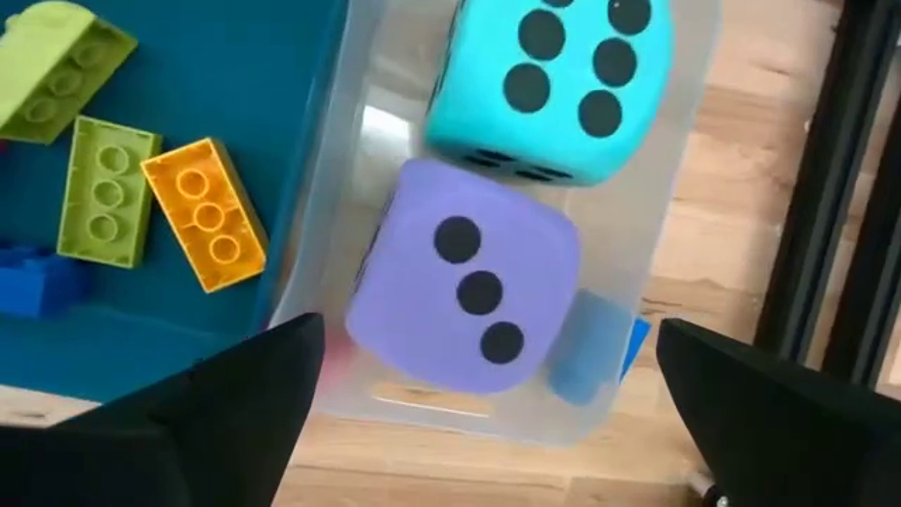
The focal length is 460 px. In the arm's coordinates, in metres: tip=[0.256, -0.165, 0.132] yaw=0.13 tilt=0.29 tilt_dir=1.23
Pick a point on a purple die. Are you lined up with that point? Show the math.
Purple die: pixel (465, 283)
Going straight down, the gripper lands at: (459, 289)
Error right in the image ≈ 0.002 m
Error up in the image ≈ 0.002 m
Image right, in the arm's axes = (cos(yaw), sin(yaw)) = (cos(0.13), sin(0.13)) = (0.992, 0.130)
Image up, in the arm's axes = (-sin(yaw), cos(yaw)) = (-0.130, 0.992)
Move = error right × image right + error up × image up = 0.002 × (0.992, 0.130) + 0.002 × (-0.130, 0.992) = (0.002, 0.002) m
Target = tip + move = (0.256, -0.165) + (0.002, 0.002) = (0.258, -0.163) m
Distance to move = √(0.002² + 0.002²) = 0.003 m
Lined up (within 0.02 m)? 0.003 < 0.02, so yes
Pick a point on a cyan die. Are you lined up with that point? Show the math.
Cyan die: pixel (563, 76)
Going straight down, the gripper lands at: (459, 289)
Error right in the image ≈ 0.035 m
Error up in the image ≈ 0.074 m
Image right, in the arm's axes = (cos(yaw), sin(yaw)) = (cos(0.13), sin(0.13)) = (0.992, 0.130)
Image up, in the arm's axes = (-sin(yaw), cos(yaw)) = (-0.130, 0.992)
Move = error right × image right + error up × image up = 0.035 × (0.992, 0.130) + 0.074 × (-0.130, 0.992) = (0.025, 0.078) m
Target = tip + move = (0.256, -0.165) + (0.025, 0.078) = (0.281, -0.087) m
Distance to move = √(0.025² + 0.078²) = 0.082 m
Lined up (within 0.02 m)? 0.082 ≥ 0.02, so no
